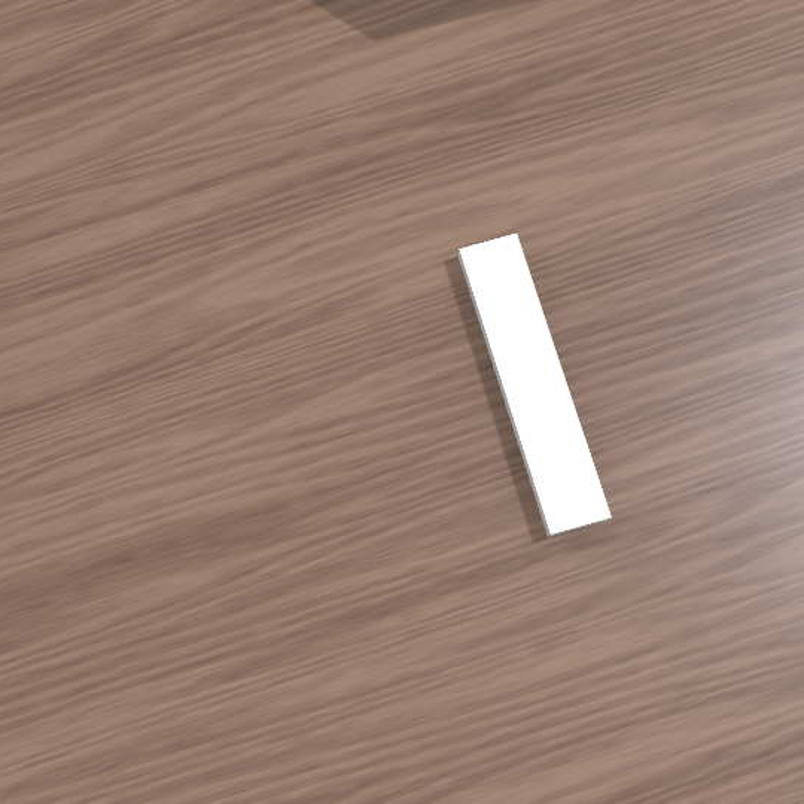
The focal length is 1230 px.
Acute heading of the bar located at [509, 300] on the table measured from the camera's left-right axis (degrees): 74 deg
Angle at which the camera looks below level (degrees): 76 deg
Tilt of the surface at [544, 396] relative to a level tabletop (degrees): 0 deg
